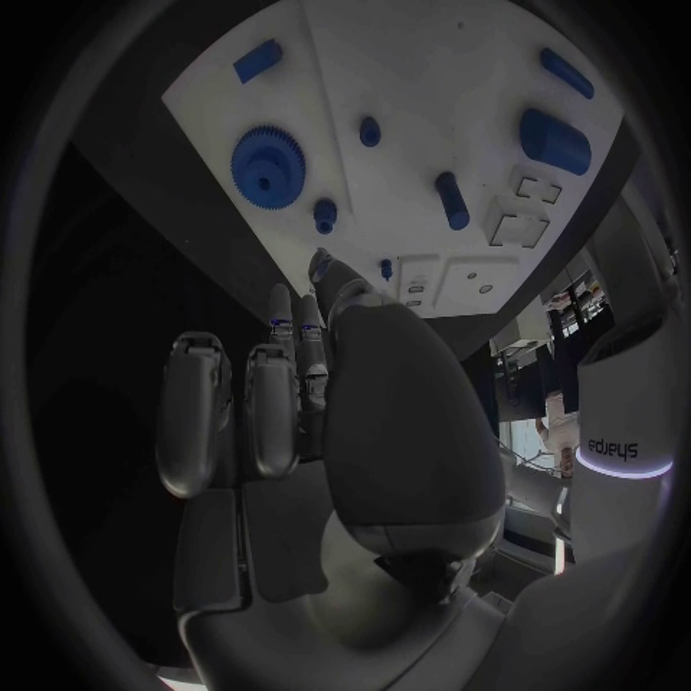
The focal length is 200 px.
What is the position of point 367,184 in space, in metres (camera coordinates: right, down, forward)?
(0.023, -0.101, 0.134)

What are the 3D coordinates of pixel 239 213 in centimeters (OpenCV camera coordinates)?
(-10.3, -10.8, 16.9)

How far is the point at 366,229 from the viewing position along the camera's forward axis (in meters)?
0.191

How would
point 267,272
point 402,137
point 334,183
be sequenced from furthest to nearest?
point 267,272 → point 334,183 → point 402,137

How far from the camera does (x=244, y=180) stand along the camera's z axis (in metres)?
0.119

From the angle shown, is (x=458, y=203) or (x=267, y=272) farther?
(x=267, y=272)

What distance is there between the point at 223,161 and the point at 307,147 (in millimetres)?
70

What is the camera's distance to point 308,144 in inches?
4.65

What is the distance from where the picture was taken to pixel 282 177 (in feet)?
0.395

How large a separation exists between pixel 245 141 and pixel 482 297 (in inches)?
14.01

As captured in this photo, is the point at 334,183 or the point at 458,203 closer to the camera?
the point at 458,203

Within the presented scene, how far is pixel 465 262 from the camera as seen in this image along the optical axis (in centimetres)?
20.9

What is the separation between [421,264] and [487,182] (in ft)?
0.362

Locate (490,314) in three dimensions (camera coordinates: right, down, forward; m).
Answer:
(0.321, -0.050, 0.341)

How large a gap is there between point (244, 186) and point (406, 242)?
17.1 cm

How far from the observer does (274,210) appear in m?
0.167

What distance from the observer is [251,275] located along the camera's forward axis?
25.5 centimetres

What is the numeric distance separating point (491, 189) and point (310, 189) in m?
0.170

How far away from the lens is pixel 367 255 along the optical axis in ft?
0.736

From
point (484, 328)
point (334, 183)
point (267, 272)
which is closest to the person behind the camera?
point (334, 183)

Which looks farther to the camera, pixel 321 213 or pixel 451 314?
pixel 451 314

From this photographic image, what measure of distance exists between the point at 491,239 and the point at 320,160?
17.9 centimetres

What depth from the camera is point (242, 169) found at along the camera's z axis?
115 mm
